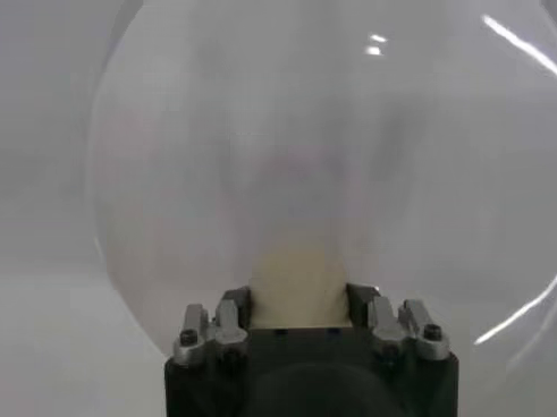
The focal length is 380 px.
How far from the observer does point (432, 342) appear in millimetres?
146

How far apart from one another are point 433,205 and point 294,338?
144 mm

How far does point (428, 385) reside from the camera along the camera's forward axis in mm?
131

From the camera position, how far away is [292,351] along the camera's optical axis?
0.484 feet

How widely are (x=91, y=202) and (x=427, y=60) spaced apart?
9.21 inches

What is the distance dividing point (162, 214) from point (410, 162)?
16.7 centimetres

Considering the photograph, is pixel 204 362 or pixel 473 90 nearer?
pixel 204 362

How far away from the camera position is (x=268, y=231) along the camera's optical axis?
251 millimetres

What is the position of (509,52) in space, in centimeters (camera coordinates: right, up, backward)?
(14.8, 10.0, -23.4)

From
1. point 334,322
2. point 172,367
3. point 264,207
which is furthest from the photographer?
point 264,207

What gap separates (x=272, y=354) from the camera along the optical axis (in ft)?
0.480

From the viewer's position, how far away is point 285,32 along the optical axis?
24.5 centimetres

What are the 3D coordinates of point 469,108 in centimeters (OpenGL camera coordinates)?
(12.6, 6.6, -24.3)

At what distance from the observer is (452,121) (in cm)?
24.4

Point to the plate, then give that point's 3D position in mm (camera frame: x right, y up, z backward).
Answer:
[322, 136], at (30, 48, -249)

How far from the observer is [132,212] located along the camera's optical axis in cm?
24.2

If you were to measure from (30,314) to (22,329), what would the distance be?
0.012 m

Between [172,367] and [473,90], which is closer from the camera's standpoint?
[172,367]
